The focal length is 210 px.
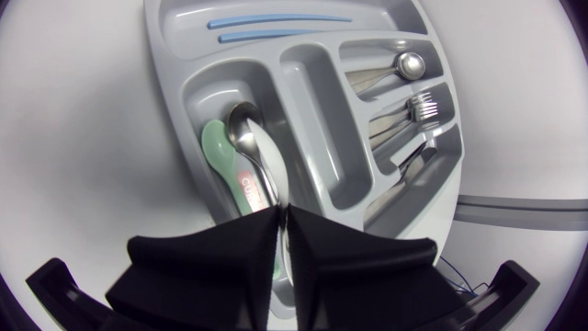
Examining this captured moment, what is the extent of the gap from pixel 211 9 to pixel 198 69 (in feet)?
0.275

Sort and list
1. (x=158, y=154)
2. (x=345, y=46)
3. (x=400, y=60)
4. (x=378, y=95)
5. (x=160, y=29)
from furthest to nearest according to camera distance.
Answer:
1. (x=400, y=60)
2. (x=378, y=95)
3. (x=345, y=46)
4. (x=158, y=154)
5. (x=160, y=29)

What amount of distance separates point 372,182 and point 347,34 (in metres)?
0.125

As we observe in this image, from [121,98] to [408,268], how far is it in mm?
182

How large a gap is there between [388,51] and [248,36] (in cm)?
19.4

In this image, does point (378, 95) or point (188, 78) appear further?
point (378, 95)

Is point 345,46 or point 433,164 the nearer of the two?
point 345,46

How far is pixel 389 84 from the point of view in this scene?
237mm

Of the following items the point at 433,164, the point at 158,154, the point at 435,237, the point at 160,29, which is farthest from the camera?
the point at 435,237

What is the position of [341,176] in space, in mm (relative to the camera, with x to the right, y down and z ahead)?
(49, 19, 180)

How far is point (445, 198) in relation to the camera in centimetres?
33.0

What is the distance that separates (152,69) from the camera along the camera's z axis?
0.126m

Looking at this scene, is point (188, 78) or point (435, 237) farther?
point (435, 237)

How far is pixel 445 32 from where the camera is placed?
375mm

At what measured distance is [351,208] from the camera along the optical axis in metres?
0.151

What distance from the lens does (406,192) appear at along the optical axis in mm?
235

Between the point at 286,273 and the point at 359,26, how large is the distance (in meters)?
0.297

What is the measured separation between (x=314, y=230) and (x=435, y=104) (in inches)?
12.38

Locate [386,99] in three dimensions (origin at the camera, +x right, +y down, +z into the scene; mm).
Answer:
(109, -60, 202)

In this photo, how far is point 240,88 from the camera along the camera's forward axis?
0.150m

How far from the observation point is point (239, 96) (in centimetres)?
15.2

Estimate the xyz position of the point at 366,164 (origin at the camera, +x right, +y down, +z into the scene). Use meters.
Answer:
(0.064, 0.007, 0.157)

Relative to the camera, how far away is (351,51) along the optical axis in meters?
0.190
